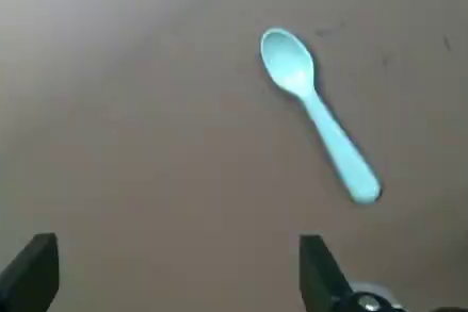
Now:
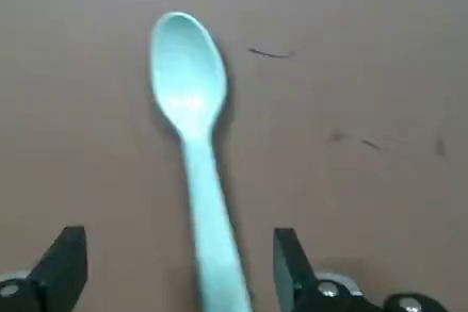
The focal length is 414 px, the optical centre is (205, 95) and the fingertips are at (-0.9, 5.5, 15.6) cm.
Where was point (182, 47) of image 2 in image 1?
[279, 48]
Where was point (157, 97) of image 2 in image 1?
[275, 80]
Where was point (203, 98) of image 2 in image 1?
[302, 71]
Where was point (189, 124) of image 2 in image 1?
[300, 87]
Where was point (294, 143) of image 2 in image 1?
[363, 74]
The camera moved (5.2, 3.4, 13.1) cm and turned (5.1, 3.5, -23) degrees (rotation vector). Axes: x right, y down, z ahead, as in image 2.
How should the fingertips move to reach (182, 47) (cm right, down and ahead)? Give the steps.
In image 1: (279, 48)
Lens distortion: small
Without the rotation = (279, 48) rotated by (-5.1, -3.5, 23) degrees = (259, 112)
Shift in x = 259 - 182 = 77 px
Pixels from centre = 259 - 205 = 54 px
Depth = (focal length * move right - pixels from centre * move ahead) / shift = (414 * 5.2 - 54 * 13.1) / 77 = (2152.8 - 707.4) / 77 = 1445.4 / 77 = 18.8 cm
Right of the camera = (x - centre x) * depth / focal length = (182 - 205) * 18.8 / 414 = -1.0 cm
Down from the camera = (y - centre y) * depth / focal length = (47 - 95) * 18.8 / 414 = -2.2 cm
Offset = (right, down, depth) - fingertips = (-1.0, -2.2, 18.8) - (-0.9, 5.5, 15.6) = (-0.1, -7.7, 3.2) cm
Between the fingers? no
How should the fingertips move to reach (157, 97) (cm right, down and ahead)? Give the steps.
In image 1: (275, 80)
Lens distortion: small
Without the rotation = (275, 80) rotated by (-5.1, -3.5, 23) degrees = (243, 139)
Shift in x = 243 - 157 = 86 px
Pixels from centre = 243 - 205 = 38 px
Depth = (focal length * move right - pixels from centre * move ahead) / shift = (414 * 5.2 - 38 * 13.1) / 86 = (2152.8 - 497.8) / 86 = 1655 / 86 = 19.2 cm
Right of the camera = (x - centre x) * depth / focal length = (157 - 205) * 19.2 / 414 = -2.2 cm
Down from the camera = (y - centre y) * depth / focal length = (97 - 95) * 19.2 / 414 = 0.1 cm
Offset = (right, down, depth) - fingertips = (-2.2, 0.1, 19.2) - (-0.9, 5.5, 15.6) = (-1.3, -5.4, 3.6) cm
Between the fingers? no
